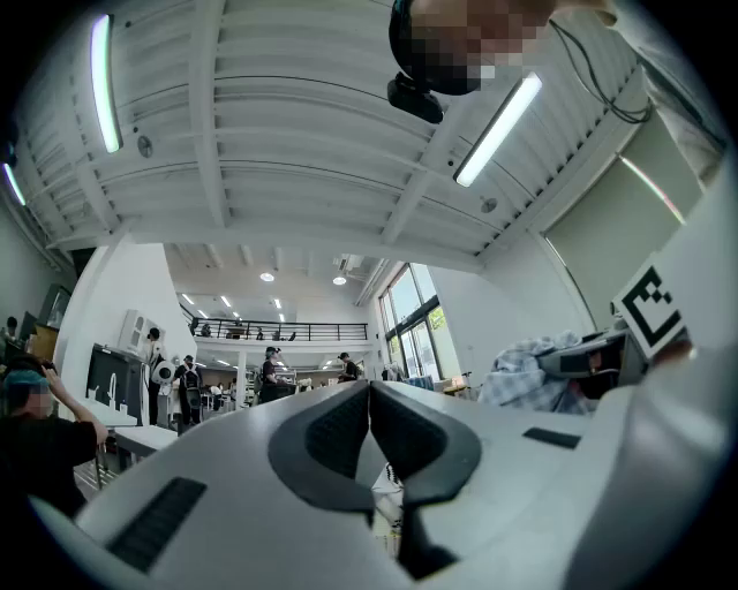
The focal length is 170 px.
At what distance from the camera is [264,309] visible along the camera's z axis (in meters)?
7.032

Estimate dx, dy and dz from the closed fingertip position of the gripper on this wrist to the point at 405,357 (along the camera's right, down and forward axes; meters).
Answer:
(1.299, 2.105, 5.584)

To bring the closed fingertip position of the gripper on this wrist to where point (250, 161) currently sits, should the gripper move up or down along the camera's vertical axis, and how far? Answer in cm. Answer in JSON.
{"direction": "up", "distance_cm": 125.5}

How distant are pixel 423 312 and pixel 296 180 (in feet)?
14.539

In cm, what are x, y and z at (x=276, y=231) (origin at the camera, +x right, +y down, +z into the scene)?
(-99.0, -69.9, 171.1)

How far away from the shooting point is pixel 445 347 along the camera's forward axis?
4091mm

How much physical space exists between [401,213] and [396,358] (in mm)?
5594

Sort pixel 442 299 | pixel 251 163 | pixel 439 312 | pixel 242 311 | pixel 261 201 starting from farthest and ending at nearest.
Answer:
pixel 242 311
pixel 439 312
pixel 442 299
pixel 261 201
pixel 251 163

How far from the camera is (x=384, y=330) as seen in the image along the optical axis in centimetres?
708.8

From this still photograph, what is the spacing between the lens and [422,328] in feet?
16.295

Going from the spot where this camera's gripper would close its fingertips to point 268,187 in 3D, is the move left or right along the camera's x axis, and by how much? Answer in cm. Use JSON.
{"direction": "left", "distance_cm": 98.3}

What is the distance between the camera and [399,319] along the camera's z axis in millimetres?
6205

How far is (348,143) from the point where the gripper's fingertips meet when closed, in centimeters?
153.9

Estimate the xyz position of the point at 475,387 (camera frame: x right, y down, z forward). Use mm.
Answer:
(1764, 1514, 2369)

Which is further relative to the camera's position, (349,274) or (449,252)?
(349,274)

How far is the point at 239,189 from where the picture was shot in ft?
4.487

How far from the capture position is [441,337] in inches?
168.89

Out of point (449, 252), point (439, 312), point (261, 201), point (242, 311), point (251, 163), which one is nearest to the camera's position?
point (251, 163)

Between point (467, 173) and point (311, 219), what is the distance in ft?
5.482

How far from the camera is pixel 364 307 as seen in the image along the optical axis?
819.2 cm

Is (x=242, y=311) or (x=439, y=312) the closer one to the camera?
(x=439, y=312)

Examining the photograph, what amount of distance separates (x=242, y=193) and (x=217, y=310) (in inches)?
305.35

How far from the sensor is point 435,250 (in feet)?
8.106

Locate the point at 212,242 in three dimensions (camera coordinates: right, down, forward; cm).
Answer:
(-174.1, -59.4, 154.2)

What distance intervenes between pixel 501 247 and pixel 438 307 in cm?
232.0

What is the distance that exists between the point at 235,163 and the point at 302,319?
21.415ft

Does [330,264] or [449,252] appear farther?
[330,264]
